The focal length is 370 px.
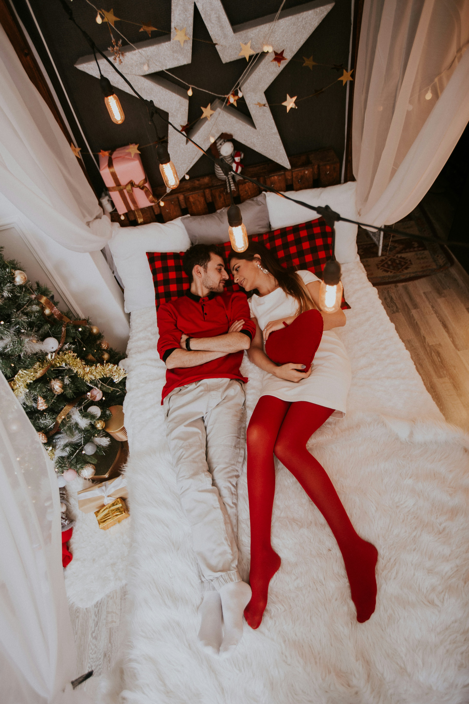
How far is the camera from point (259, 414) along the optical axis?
1626 millimetres

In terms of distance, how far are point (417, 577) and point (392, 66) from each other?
199 centimetres

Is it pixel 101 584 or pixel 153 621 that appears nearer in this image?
pixel 153 621

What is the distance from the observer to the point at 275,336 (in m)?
1.79

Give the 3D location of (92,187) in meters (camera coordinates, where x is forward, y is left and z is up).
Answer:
(2.45, 0.94, 1.08)

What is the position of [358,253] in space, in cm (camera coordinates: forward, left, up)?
(294, -99, 78)

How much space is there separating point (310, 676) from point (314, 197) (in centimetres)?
217

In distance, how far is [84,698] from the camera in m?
1.08

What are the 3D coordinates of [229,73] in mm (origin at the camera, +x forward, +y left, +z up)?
(2115, 28, 1589)

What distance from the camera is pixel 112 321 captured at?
2512 millimetres

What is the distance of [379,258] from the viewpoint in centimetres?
289

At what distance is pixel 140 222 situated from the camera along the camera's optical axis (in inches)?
94.8

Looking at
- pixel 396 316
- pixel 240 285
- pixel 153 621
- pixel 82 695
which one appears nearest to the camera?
pixel 82 695

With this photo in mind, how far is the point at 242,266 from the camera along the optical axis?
197 cm

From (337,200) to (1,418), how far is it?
1985 mm

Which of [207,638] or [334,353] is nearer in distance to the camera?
[207,638]

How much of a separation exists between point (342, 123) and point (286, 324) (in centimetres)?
145

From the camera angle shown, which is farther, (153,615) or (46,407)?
(46,407)

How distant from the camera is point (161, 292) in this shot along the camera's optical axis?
225 cm

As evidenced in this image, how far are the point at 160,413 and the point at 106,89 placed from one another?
1.44 meters

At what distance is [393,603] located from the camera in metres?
1.18

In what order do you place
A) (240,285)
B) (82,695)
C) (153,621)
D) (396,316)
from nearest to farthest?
1. (82,695)
2. (153,621)
3. (240,285)
4. (396,316)

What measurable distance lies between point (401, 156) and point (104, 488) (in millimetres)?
2281
